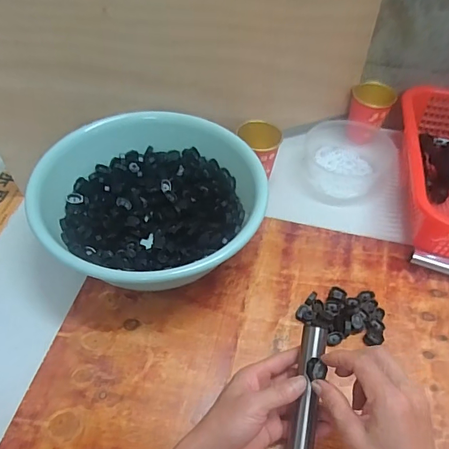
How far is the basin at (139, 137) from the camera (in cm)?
55.3
